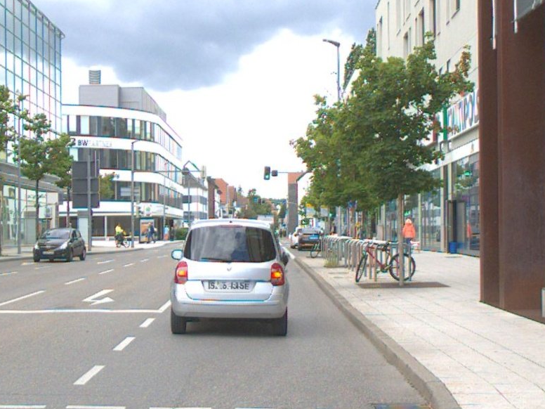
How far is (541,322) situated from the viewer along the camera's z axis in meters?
15.9

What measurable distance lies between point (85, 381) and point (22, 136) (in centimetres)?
5422

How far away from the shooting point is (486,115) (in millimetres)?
20633

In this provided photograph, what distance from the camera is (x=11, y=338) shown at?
14441 mm

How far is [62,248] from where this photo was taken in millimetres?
49595

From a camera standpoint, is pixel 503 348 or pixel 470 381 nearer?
pixel 470 381

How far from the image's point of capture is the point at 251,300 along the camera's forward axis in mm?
15004

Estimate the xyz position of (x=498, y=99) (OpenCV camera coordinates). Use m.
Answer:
(4.05, -1.79, 20.62)

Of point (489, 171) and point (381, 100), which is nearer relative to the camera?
point (489, 171)

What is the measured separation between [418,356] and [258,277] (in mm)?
3516

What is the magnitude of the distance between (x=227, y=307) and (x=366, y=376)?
12.8 ft

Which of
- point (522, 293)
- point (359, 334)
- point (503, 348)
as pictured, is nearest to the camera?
point (503, 348)

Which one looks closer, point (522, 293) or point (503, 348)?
point (503, 348)

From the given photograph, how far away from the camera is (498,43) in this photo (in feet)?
67.1

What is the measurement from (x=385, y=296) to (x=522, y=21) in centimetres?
543

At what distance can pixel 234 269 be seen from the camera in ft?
49.4

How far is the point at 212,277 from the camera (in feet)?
49.3

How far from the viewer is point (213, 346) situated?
45.5 feet

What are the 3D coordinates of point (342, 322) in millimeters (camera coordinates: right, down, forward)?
(1069, 1740, 17527)

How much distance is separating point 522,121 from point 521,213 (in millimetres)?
1443

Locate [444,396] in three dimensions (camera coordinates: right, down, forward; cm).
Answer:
(146, 157, 976)

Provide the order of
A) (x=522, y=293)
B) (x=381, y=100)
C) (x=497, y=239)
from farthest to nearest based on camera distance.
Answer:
(x=381, y=100) > (x=497, y=239) > (x=522, y=293)

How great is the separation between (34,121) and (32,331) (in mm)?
50534
